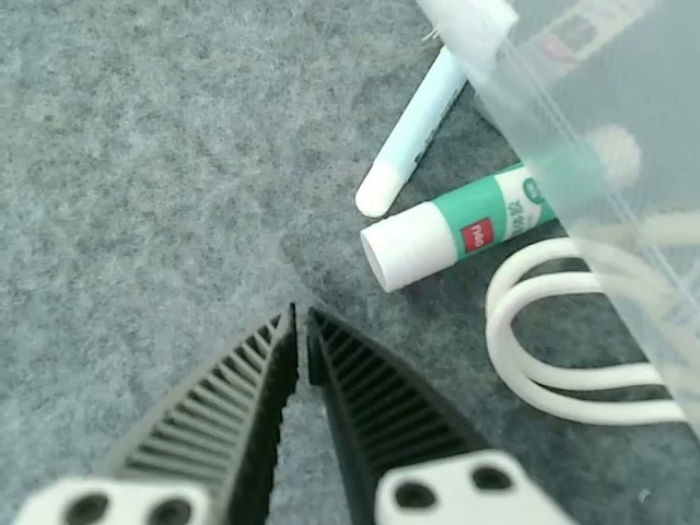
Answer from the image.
Input: Which is at a greater distance from the camera, pixel 8,388 or pixel 335,388?
Output: pixel 8,388
Input: Could you tell me how far apart pixel 31,240 and pixel 304,300 really are?
Output: 10.5 cm
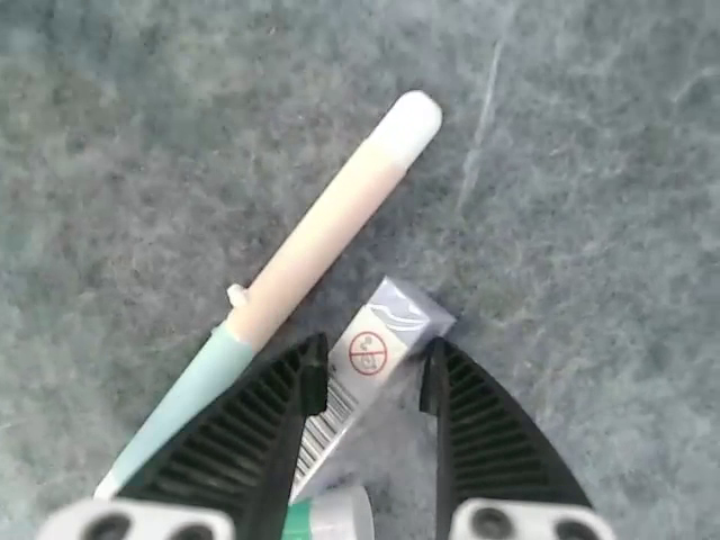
Input: Which is at a greater distance from the camera, pixel 304,449 or pixel 224,398?
Output: pixel 304,449
Input: Could you tell me how far apart pixel 231,68 and pixel 304,449 really are?
Output: 10.2 cm
